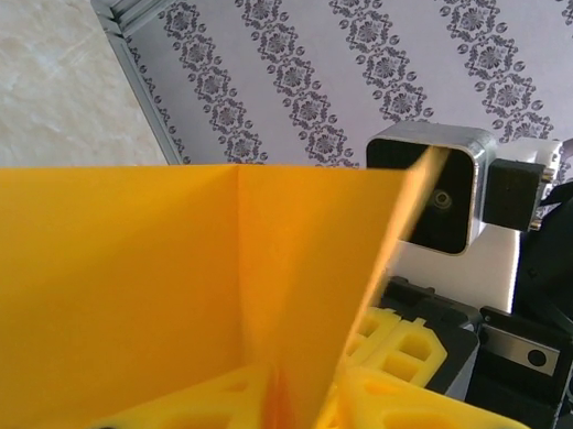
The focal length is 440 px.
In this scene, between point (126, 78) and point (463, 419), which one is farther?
point (126, 78)

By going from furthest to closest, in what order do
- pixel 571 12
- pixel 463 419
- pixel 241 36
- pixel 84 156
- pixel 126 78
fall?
pixel 241 36 > pixel 126 78 > pixel 571 12 > pixel 84 156 > pixel 463 419

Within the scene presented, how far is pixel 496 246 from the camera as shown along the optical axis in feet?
0.499

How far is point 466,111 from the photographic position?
0.600 metres

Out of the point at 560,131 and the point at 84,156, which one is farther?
the point at 560,131

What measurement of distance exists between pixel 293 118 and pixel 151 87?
259 mm

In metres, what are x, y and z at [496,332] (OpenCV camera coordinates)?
(0.074, 0.042, 0.149)

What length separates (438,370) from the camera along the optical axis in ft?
0.392

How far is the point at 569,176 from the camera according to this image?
56.3 cm

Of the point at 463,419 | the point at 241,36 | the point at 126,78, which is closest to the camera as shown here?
the point at 463,419

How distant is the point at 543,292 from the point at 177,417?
0.592 feet

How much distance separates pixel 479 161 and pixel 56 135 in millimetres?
473

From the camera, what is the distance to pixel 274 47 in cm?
67.5

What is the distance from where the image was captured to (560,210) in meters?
0.186

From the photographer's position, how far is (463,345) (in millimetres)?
128

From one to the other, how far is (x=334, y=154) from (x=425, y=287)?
0.517 meters

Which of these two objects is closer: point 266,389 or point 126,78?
point 266,389

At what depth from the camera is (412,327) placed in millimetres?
138

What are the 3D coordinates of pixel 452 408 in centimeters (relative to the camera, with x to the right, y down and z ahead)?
(2.7, 3.2, 6.8)

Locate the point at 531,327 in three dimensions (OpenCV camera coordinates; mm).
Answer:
(85, 39, 145)

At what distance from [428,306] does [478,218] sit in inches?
1.39

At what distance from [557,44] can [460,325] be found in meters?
0.568

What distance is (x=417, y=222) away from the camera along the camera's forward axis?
154 millimetres
